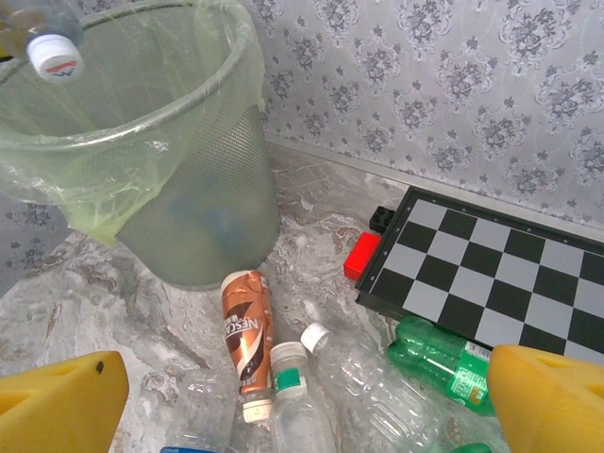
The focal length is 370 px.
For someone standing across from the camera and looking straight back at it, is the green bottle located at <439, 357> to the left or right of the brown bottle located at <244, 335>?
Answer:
left
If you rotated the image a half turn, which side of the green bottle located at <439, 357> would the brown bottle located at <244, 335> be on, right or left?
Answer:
right
